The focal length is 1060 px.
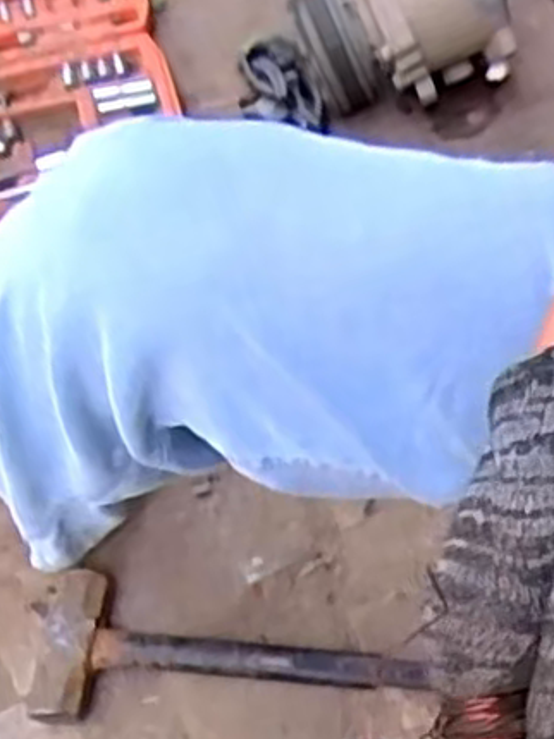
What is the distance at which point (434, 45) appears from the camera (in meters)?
0.873

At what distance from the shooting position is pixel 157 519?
80.8 centimetres

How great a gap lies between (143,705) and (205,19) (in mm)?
636

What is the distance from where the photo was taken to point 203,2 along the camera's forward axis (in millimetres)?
1061

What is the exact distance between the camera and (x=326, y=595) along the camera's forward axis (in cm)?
76.2

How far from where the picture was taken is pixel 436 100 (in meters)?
0.931

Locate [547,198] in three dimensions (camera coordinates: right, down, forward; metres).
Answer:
(0.107, -0.067, 0.416)

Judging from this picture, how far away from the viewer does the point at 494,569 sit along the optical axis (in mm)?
264

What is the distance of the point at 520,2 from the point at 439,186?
67.0 cm

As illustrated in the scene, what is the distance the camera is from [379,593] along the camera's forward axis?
0.755 m

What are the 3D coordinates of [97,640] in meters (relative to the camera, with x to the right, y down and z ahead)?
(-0.121, 0.185, 0.729)

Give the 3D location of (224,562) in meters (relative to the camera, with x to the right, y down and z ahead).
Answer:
(-0.038, 0.145, 0.791)

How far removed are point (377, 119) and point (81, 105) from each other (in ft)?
0.844

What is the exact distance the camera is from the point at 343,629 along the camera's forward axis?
2.428 ft

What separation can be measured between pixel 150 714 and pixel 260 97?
514 millimetres

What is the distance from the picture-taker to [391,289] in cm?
39.5
